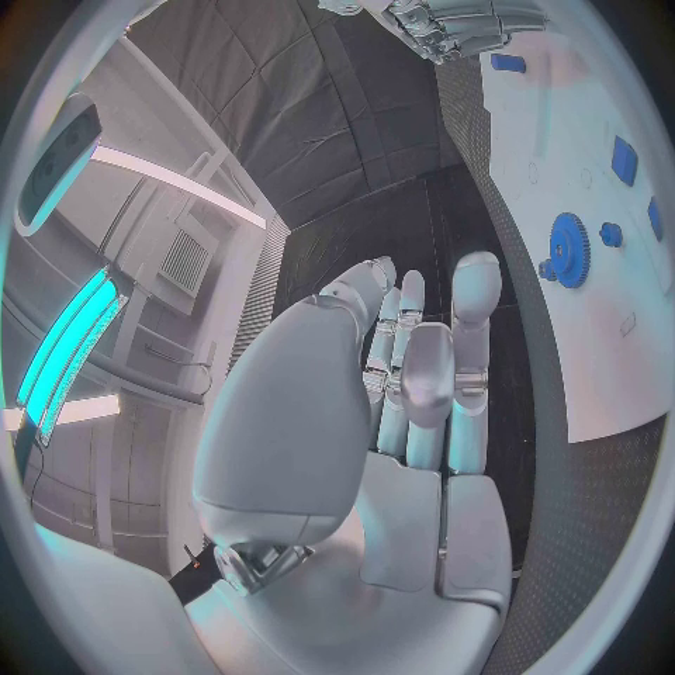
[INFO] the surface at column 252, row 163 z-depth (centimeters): 104.9
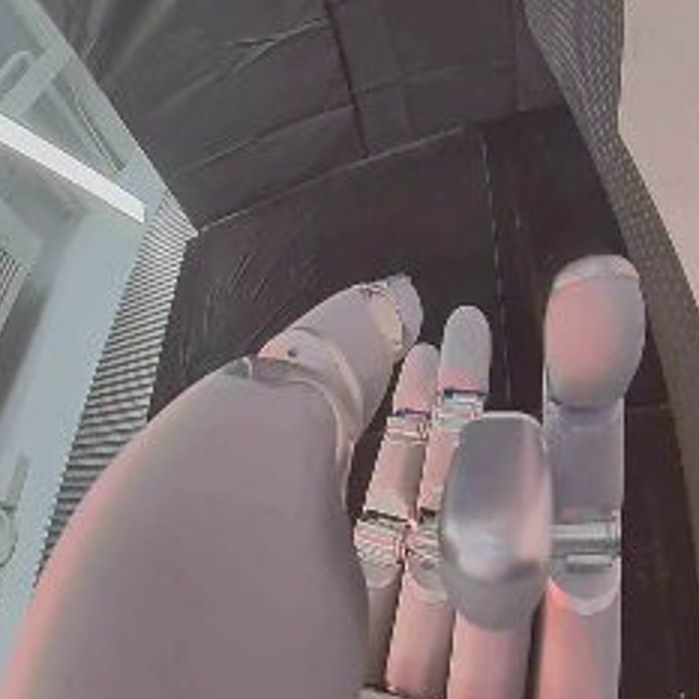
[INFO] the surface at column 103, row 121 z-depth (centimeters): 241.3
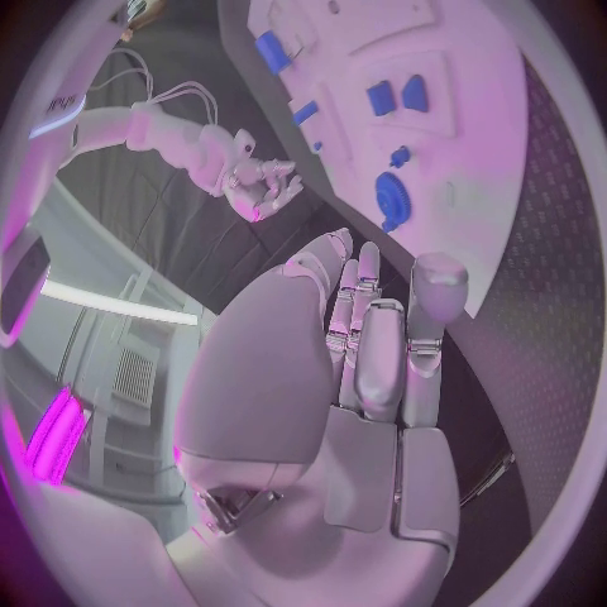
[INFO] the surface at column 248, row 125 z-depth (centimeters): 84.9
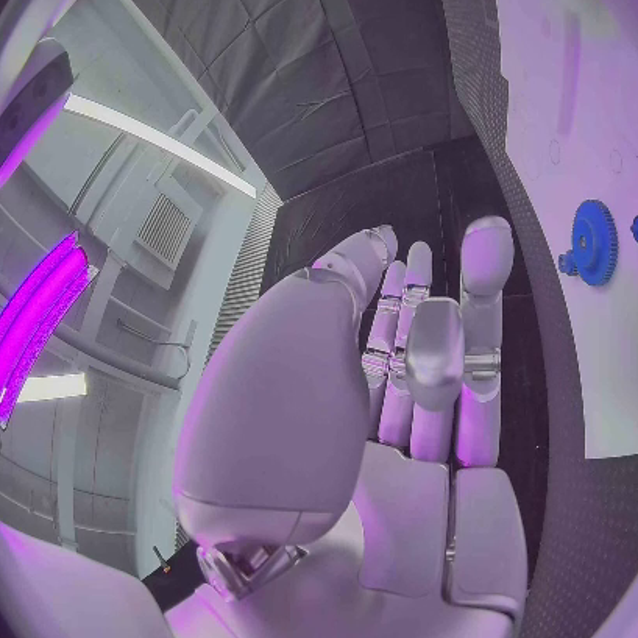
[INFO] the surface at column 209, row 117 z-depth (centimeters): 190.0
